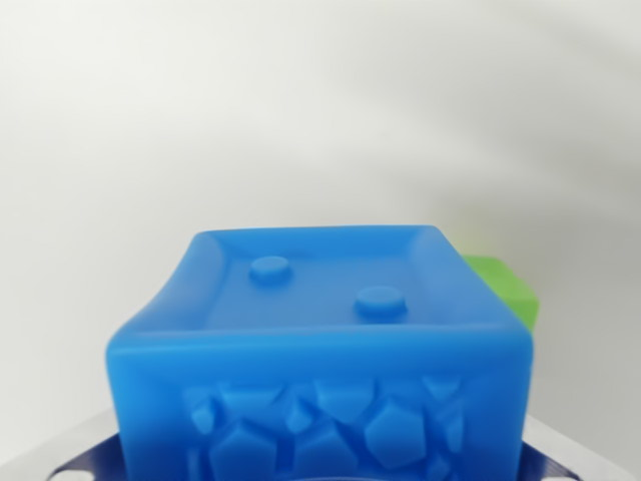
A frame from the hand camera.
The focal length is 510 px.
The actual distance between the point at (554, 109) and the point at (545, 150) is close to 19mm.
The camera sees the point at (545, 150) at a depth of 245mm.
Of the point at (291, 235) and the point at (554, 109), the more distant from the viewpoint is the point at (554, 109).
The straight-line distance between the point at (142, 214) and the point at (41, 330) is 87mm.
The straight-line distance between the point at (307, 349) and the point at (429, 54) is 199mm.
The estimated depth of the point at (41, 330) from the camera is 271mm.
